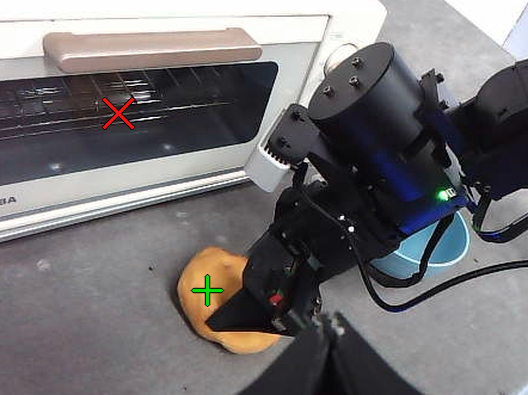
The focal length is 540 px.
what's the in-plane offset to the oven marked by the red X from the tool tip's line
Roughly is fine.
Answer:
Shift 6 inches to the left and 0 inches up.
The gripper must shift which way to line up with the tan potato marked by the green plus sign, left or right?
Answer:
Easy: left.
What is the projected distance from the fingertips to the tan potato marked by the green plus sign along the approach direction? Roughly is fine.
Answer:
About 10 inches.
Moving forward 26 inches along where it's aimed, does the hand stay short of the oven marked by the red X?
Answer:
No
